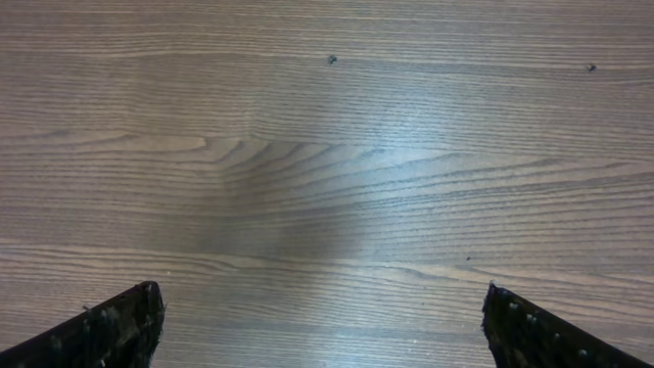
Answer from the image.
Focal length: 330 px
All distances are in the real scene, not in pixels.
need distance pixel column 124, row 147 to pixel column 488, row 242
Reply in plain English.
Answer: Around 401 millimetres.
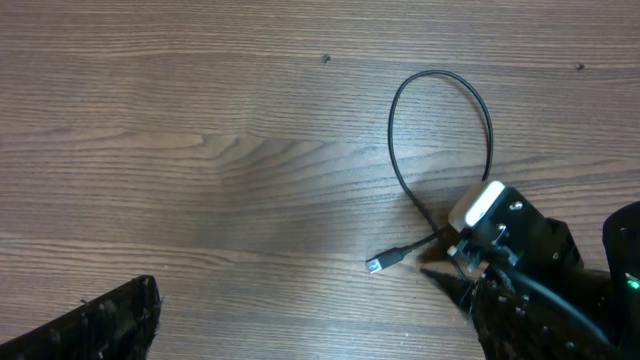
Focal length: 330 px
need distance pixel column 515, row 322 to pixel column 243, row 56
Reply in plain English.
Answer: Around 346 millimetres.
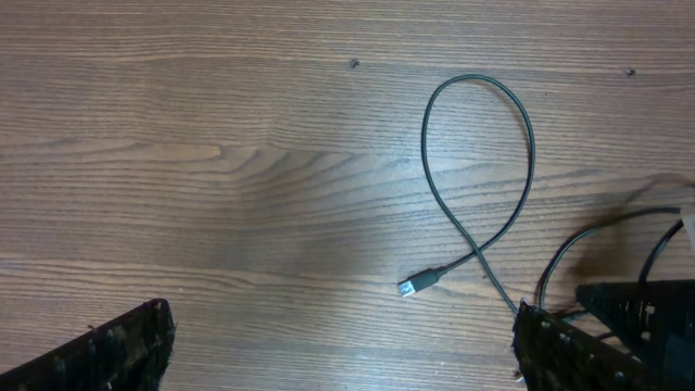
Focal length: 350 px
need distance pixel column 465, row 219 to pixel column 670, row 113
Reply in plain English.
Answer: Around 228 millimetres.
